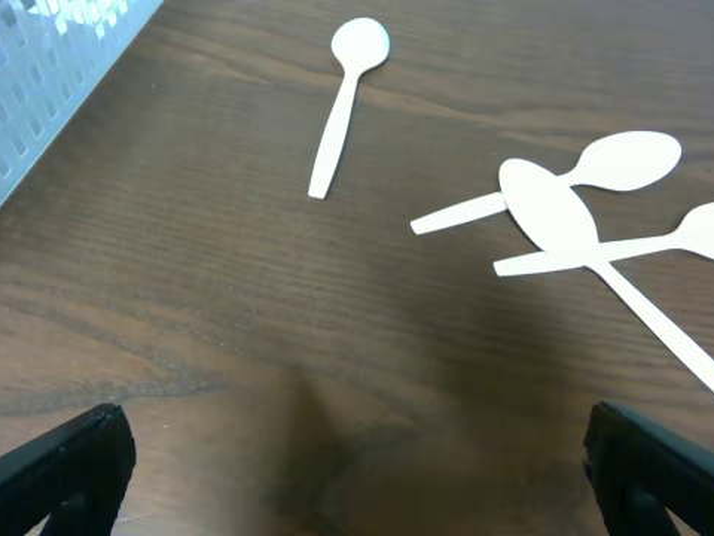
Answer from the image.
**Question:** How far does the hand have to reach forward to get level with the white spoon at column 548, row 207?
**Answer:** 0.177m.

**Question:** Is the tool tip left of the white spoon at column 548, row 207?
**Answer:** Yes.

